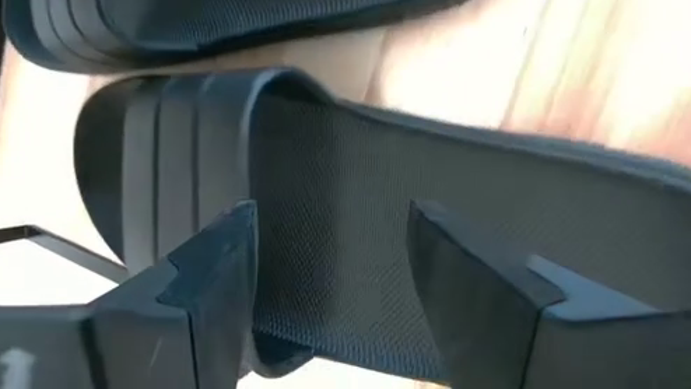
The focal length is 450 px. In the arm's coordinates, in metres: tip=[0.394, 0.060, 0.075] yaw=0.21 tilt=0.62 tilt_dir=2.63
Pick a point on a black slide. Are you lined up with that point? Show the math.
Black slide: at (389, 293)
Where the gripper would land if lowered vertically: (398, 201)
Gap right in the picture ≈ -0.006 m
Gap up in the picture ≈ -0.033 m
Picture right, in the arm's axes = (cos(yaw), sin(yaw)) = (cos(0.21), sin(0.21)) = (0.978, 0.208)
Picture up, in the arm's axes = (-sin(yaw), cos(yaw)) = (-0.208, 0.978)
Move = gap right × picture right + gap up × picture up = -0.006 × (0.978, 0.208) + (-0.033) × (-0.208, 0.978) = (0.001, -0.034) m
New position = tip + move = (0.394, 0.060) + (0.001, -0.034) = (0.395, 0.026) m
Length of the move = √(0.001² + (-0.034)²) = 0.034 m
Lined up (within 0.02 m)? 0.034 ≥ 0.02, so no
